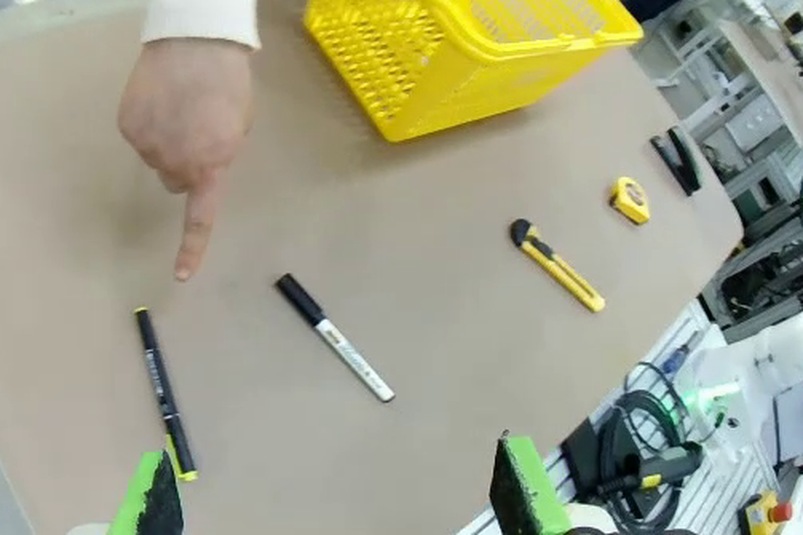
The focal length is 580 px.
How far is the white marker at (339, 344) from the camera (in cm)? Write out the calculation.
Physical span ~ 13.5 cm
Edge pixels: (281, 277), (388, 400)
Span in the image = sqrt((388 - 281)**2 + (400 - 277)**2) = 163 px
Distance from the camera = focal length * physical span / span in the image = 580 * 13.5 / 163 = 48.0 cm
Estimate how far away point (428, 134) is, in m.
0.627
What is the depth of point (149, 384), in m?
0.411
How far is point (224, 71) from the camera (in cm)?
34.1
